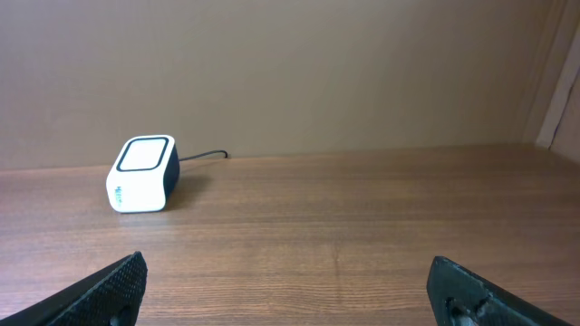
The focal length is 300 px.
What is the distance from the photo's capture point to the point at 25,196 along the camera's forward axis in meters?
0.537

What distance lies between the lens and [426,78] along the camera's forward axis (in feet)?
1.897

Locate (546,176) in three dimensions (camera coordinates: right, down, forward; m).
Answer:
(0.451, 0.025, 0.508)

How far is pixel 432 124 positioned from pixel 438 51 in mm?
148

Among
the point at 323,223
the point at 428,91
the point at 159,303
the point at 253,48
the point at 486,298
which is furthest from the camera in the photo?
the point at 428,91

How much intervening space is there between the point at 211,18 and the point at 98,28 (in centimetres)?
20.8

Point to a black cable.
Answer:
(204, 154)

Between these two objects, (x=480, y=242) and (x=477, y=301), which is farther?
(x=480, y=242)

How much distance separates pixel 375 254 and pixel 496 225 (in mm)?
180

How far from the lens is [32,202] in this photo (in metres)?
0.519

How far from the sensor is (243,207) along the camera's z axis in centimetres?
46.7

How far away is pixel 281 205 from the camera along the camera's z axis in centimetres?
46.6

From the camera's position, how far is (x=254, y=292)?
0.317 m

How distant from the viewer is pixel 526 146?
625 millimetres

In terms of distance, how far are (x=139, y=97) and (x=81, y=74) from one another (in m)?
0.113

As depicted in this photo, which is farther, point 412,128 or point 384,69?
point 412,128

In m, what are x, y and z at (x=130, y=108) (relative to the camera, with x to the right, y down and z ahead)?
(-0.319, -0.109, 0.596)

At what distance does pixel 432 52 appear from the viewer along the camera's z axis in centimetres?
55.7
